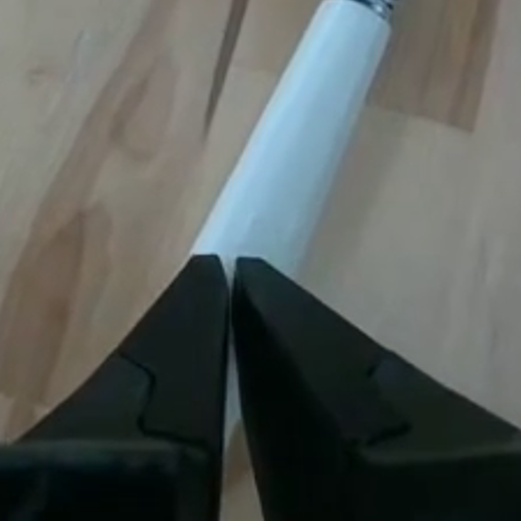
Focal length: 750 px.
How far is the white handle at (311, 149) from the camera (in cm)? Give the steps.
True size ≈ 1.5 cm
Opposite edges: (260, 123), (340, 165)
Size in pixels = √((340 - 260)² + (165 - 123)²) = 90 px
Distance = focal length × true size / size in pixels = 750 × 1.5 / 90 = 12.5 cm
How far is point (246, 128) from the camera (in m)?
0.128
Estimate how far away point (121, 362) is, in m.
0.071
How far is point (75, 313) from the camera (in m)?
0.118
